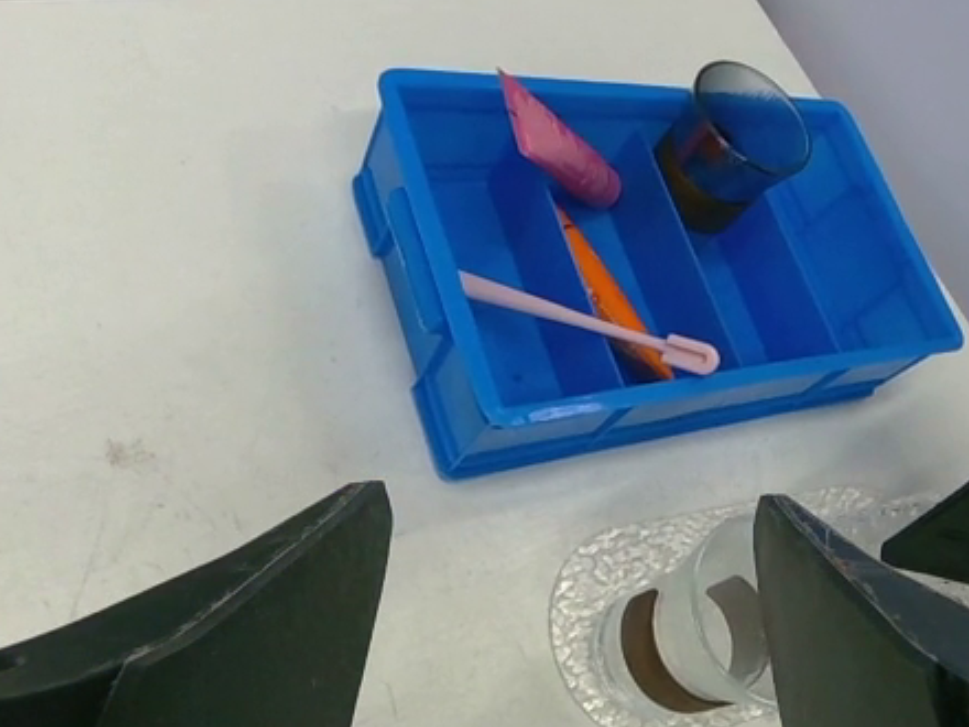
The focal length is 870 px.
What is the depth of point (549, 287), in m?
0.483
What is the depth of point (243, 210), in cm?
45.4
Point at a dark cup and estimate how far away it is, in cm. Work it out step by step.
Pixel: (749, 115)
Opposite edges: (667, 184), (782, 95)
Span in pixels = √((782 - 667)² + (184 - 95)²) = 145 px
Real span ≈ 9.0 cm
Distance from the camera = focal length · real span / span in pixels = 870 · 9.0 / 145 = 54.0 cm
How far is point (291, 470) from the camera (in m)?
0.410
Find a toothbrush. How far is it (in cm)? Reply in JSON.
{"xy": [686, 355], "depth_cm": 43.2}
